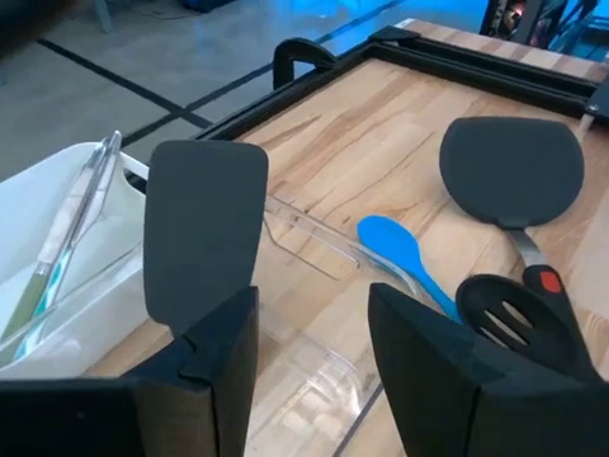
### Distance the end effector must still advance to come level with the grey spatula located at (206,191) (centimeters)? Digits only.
15.4

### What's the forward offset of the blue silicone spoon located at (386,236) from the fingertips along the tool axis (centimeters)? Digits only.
23.8

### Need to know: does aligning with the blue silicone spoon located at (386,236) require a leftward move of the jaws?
no

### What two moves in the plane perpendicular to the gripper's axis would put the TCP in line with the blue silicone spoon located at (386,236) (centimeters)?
right 8.1, then down 7.0

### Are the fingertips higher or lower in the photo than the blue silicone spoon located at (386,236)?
lower

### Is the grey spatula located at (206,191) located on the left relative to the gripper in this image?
yes

